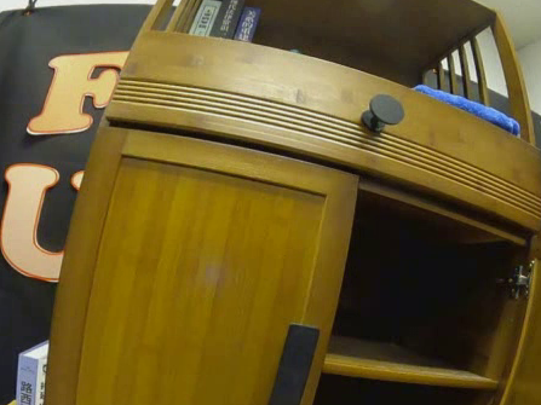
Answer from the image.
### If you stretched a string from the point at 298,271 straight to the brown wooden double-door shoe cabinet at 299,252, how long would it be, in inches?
approx. 0.8 inches

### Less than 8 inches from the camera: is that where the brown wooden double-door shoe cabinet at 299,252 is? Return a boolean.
false

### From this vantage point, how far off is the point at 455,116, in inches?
approx. 17.9 inches

